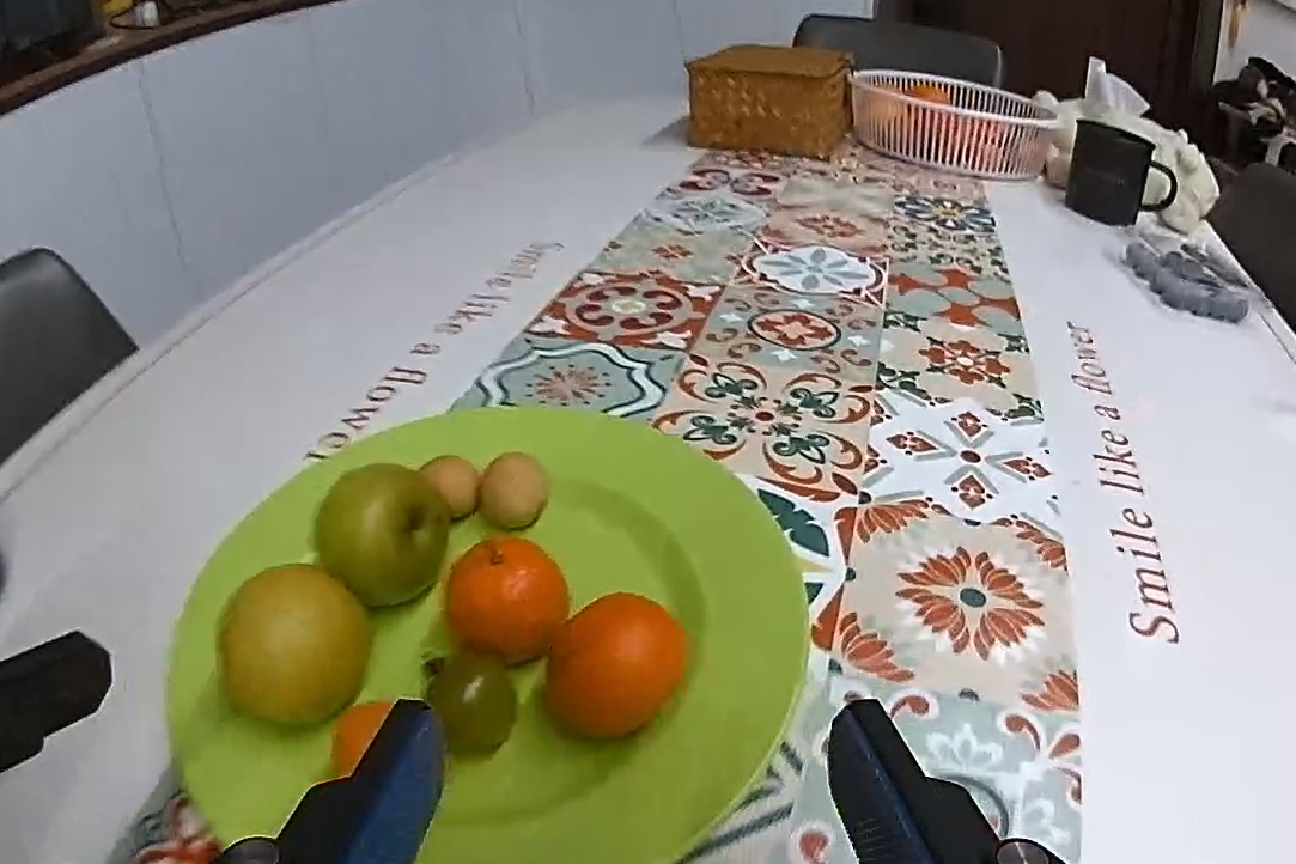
[request] The green fruit at (297, 637) doesn't move. Which way, right or left, does the green plate at (549, 826) need to travel in the image to reach it?
[reply] Left
[request] Down or up in the picture: which way must the green plate at (549, 826) go to end up at the small orange at (615, 663)?
[reply] Up
[request] When the green fruit at (297, 637) is moved to the green plate at (549, 826), is the motion up or down in the image?
[reply] Down
[request] Is the width of the small orange at (615, 663) under 3 centimetres?
[reply] No
